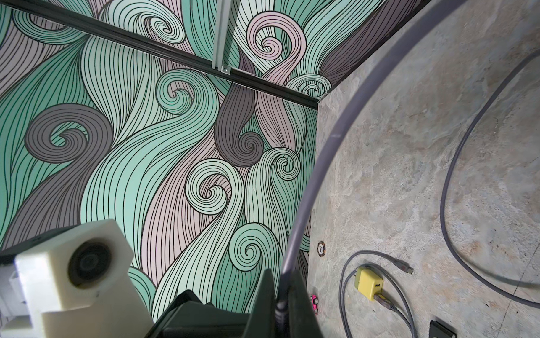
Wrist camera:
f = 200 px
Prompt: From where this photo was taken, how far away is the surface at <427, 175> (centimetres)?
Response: About 32.8 centimetres.

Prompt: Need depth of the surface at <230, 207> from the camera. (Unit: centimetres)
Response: Roughly 62.8 centimetres.

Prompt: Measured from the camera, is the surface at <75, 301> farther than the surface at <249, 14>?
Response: no

